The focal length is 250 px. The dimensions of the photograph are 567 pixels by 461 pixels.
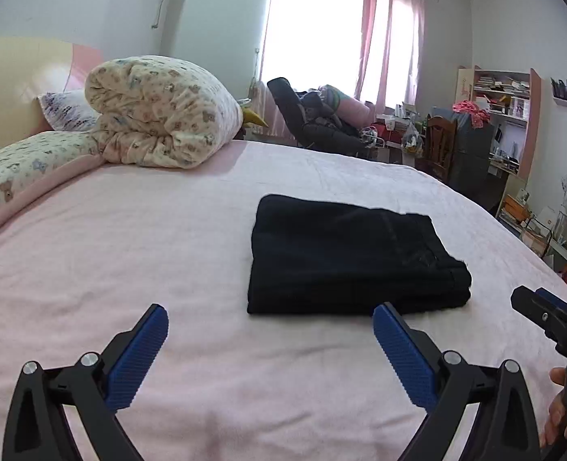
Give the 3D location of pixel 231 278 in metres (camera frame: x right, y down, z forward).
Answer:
(-0.060, 0.055, 0.281)

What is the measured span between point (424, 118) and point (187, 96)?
7.951 ft

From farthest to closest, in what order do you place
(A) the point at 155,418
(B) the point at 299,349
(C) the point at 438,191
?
(C) the point at 438,191, (B) the point at 299,349, (A) the point at 155,418

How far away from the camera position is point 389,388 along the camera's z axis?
168 mm

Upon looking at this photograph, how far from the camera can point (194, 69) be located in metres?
0.682

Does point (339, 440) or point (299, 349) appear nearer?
point (339, 440)

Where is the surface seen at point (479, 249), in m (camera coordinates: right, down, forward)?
(0.493, 0.043, 0.481)

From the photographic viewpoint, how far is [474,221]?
0.667m

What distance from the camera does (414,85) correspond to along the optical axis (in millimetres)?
2114

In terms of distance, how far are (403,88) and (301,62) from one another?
1.150 metres

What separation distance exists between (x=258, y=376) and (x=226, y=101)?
0.848 meters

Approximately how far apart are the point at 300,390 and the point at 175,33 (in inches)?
109.82

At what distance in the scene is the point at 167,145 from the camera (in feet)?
2.016

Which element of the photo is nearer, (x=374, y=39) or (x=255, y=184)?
(x=255, y=184)

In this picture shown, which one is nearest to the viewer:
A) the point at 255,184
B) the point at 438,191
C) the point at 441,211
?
the point at 255,184

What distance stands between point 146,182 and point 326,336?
520 mm

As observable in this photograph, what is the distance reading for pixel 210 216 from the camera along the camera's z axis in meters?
0.420

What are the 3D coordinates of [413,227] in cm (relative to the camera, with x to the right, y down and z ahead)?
(22.1, -0.7, 38.4)

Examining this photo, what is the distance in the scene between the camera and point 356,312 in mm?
251

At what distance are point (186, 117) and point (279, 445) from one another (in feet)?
2.315

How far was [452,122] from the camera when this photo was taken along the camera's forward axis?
1465 millimetres

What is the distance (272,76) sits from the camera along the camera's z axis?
2045 millimetres

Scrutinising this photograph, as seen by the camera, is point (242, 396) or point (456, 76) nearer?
point (242, 396)
